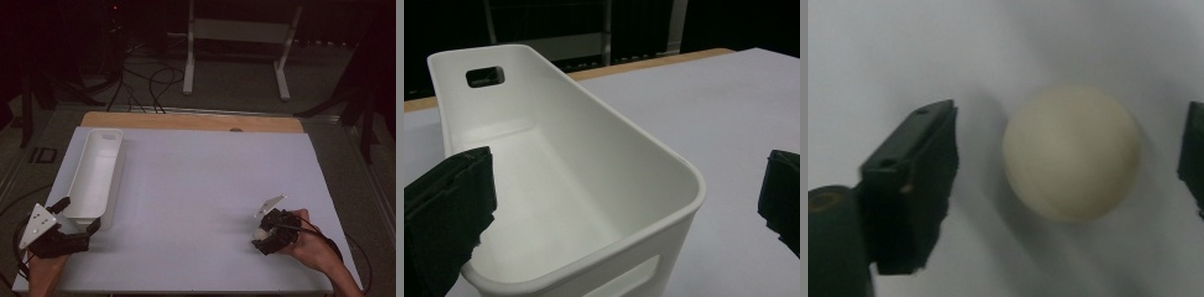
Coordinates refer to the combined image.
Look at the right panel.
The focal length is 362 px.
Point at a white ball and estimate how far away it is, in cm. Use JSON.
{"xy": [1072, 155], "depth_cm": 9.6}
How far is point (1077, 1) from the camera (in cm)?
13.5
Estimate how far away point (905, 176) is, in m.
0.065
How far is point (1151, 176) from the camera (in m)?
0.132
